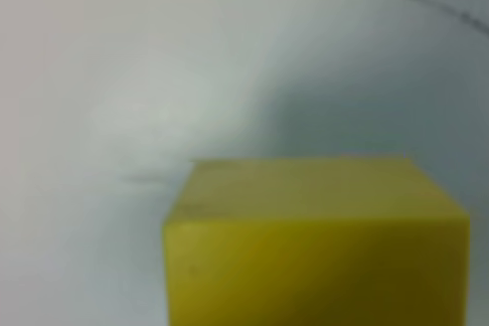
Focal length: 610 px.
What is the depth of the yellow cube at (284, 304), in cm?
8.6
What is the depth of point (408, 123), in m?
0.167
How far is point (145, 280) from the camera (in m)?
0.180
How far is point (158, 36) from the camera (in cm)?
16.4
